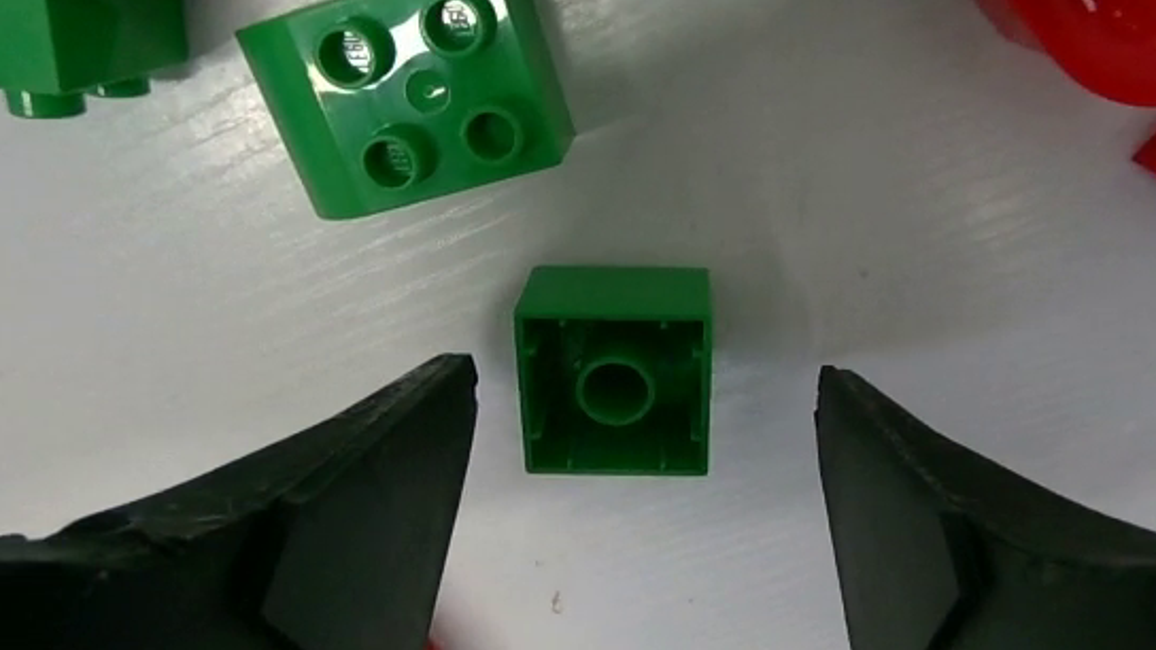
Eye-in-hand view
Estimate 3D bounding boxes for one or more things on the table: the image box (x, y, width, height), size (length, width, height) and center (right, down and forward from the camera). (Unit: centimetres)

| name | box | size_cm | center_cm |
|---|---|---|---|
| green toy brick | [514, 266, 198, 210] | [3.1, 3.1, 2.3] | [0.7, 0.6, 14.9] |

